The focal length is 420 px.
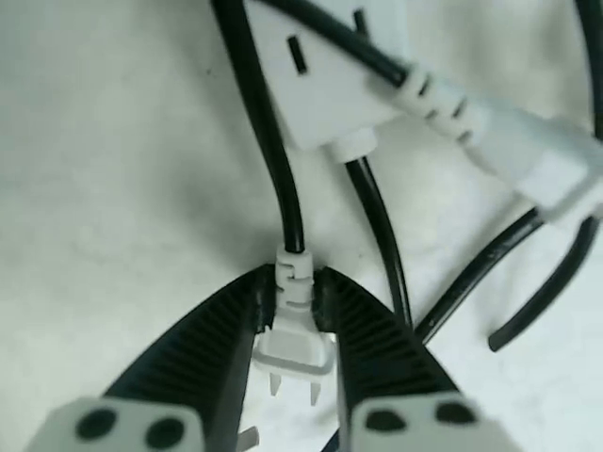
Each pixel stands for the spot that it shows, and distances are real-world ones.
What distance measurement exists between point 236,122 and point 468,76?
0.054 m

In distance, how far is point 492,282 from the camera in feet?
0.391

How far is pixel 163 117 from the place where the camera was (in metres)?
0.101

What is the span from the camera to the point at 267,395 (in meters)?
0.140

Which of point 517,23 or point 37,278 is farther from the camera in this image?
point 37,278

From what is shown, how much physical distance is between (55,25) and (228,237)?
0.061m

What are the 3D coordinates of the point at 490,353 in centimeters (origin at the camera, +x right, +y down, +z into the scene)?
(5.5, 3.9, 13.0)

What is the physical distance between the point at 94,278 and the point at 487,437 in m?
0.105

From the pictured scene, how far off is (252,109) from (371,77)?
27mm

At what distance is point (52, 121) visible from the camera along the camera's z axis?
0.330 ft

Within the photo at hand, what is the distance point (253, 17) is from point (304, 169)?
36 mm

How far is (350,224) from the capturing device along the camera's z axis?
0.112 meters

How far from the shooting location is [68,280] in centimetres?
12.1

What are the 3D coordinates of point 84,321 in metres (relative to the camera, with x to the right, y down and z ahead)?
(-0.067, 0.028, 0.127)

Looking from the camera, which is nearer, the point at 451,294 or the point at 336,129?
the point at 336,129

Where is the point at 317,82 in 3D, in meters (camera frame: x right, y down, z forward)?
(0.002, -0.030, 0.090)

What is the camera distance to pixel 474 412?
0.249 ft

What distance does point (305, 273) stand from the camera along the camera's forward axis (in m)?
0.113

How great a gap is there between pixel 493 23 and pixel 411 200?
0.140 ft

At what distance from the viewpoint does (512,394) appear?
13.8 cm
